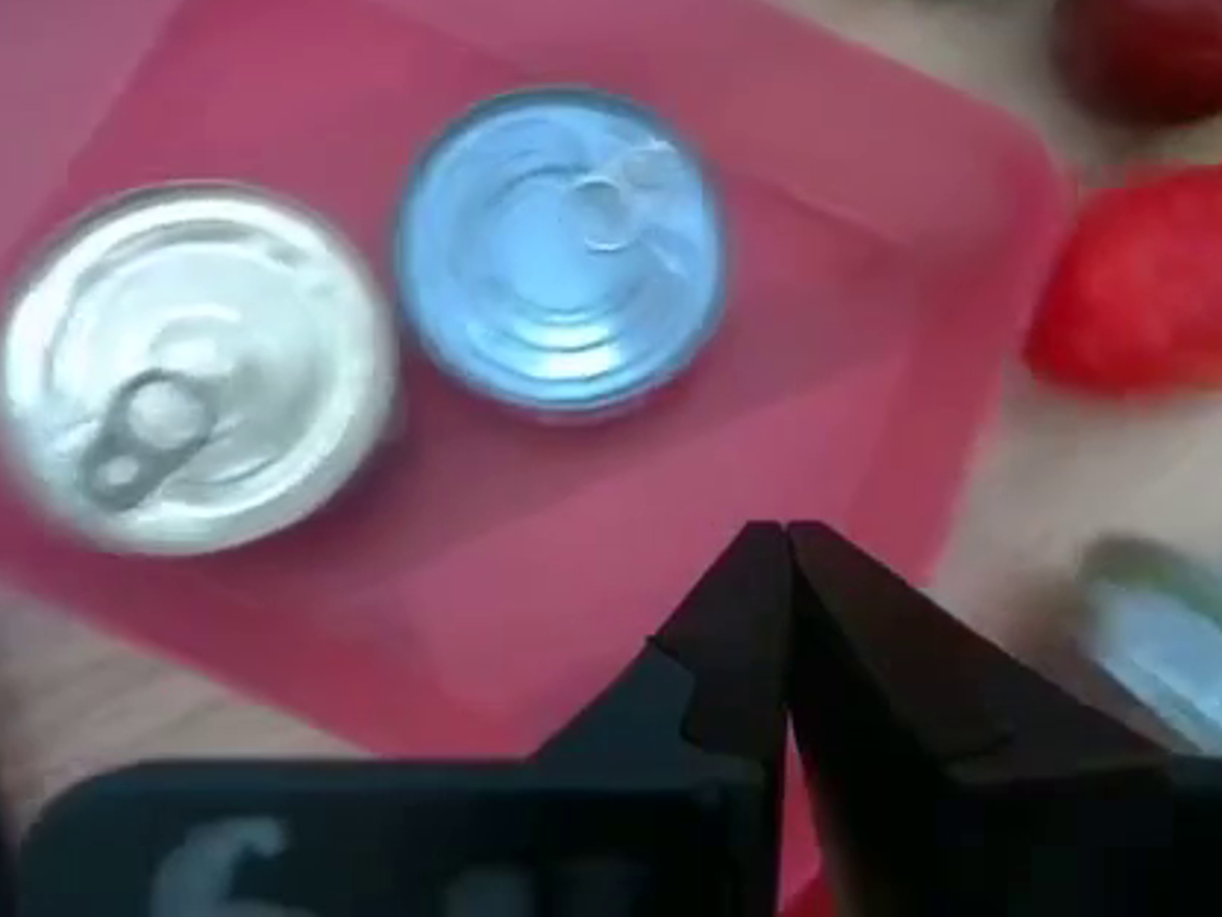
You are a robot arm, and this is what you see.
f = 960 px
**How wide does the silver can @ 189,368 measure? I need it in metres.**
0.085 m

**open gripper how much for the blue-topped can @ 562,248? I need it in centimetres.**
8.2 cm

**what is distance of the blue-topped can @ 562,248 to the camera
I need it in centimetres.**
24.2 cm

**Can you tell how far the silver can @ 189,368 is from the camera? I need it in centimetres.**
21.1 cm

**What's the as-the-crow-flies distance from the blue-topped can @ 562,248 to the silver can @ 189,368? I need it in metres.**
0.090 m

